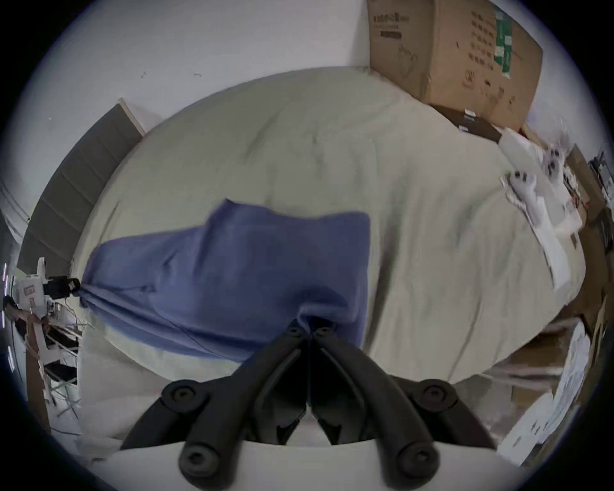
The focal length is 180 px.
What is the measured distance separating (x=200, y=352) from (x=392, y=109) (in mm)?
554

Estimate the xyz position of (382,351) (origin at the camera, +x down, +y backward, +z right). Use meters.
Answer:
(0.092, -0.133, 0.066)

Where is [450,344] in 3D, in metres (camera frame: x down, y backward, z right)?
(0.095, -0.121, 0.138)

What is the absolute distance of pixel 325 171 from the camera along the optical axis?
0.238m

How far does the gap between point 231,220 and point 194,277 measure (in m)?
0.083

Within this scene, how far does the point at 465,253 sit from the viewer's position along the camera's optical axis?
15.8 cm

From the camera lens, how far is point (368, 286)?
0.523ft

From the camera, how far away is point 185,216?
0.244 meters

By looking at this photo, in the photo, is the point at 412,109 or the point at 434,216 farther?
the point at 412,109

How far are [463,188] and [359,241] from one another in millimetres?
198

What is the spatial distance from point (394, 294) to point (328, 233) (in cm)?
8.9

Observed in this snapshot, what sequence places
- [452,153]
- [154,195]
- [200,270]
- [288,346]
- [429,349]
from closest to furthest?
[288,346]
[429,349]
[200,270]
[452,153]
[154,195]

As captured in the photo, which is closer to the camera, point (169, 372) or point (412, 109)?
point (169, 372)

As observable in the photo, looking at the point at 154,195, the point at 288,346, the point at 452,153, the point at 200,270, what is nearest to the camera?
the point at 288,346

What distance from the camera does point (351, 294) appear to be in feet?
0.504

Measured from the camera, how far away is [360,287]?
157mm

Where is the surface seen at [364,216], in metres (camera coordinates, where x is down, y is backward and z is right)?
(-0.032, -0.195, 0.064)

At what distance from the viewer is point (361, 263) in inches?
6.63

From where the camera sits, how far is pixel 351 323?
144 mm

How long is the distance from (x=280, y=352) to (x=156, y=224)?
32.8cm

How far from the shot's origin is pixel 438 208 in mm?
188

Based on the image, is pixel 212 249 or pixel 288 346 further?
pixel 212 249

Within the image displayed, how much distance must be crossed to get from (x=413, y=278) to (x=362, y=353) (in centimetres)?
11.9
